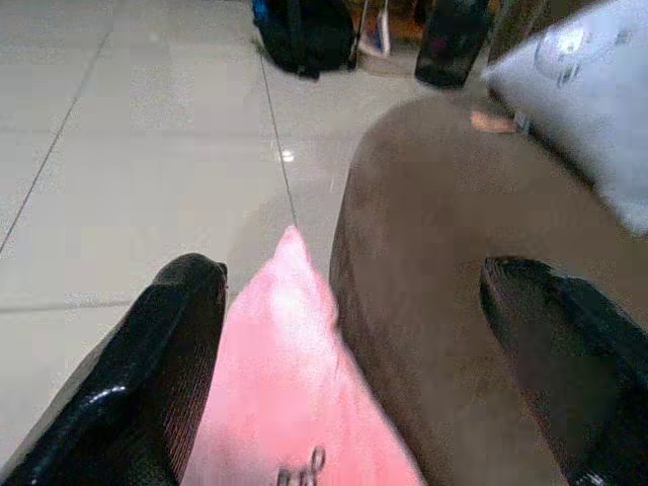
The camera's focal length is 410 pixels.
[request] Find which of pixel (441,166) and pixel (468,106) lies farther from the camera.
[reply] pixel (468,106)
[request] Compare pixel (349,420) with pixel (84,147): which one is closer to the camera?
[reply] pixel (349,420)
[request] How far is pixel (83,243) from me, looking through this camera?
[reply] 79.7 centimeters
[request] the depth at pixel (465,182)?
[reply] 40.7 centimeters
[request] How far does the camera sit from pixel (499,286)?
[reply] 9.6 centimeters
